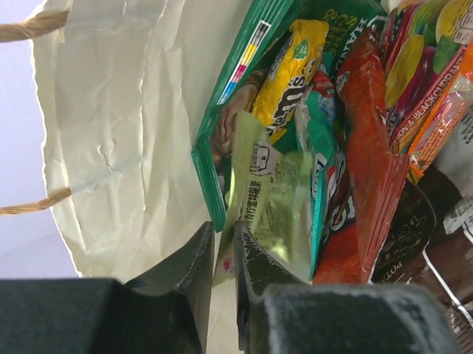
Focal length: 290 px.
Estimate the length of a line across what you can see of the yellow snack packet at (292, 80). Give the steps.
Physical size ≈ 3.6 cm
Opposite edges: (269, 69), (306, 87)
Size in the image = √((306 - 269)² + (87 - 69)²) = 41 px
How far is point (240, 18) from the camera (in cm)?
15.3
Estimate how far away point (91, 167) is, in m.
0.126
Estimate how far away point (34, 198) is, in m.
0.442
